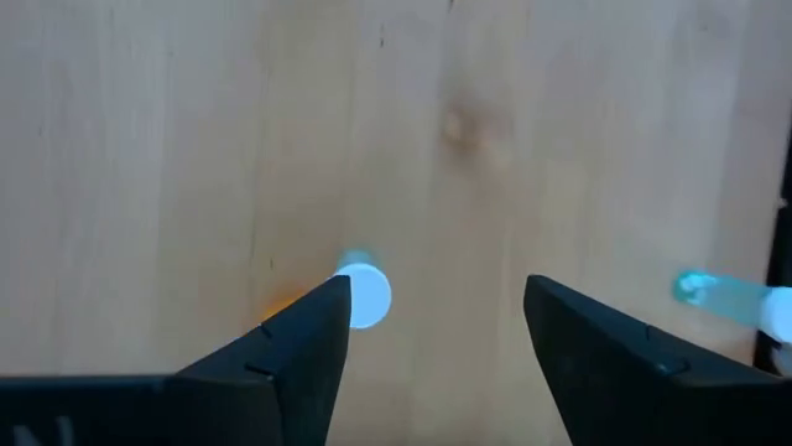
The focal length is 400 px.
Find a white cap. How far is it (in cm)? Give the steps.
Location: (369, 284)
Opposite edges: (357, 263), (376, 324)
Size in pixels = √((376 − 357)² + (324 − 263)²) = 64 px
Actual size ≈ 2.6 cm
Distance = focal length × actual size / size in pixels = 400 × 2.6 / 64 = 16.2 cm
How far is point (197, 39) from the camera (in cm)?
20.1
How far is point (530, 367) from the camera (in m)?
0.245
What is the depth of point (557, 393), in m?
0.085
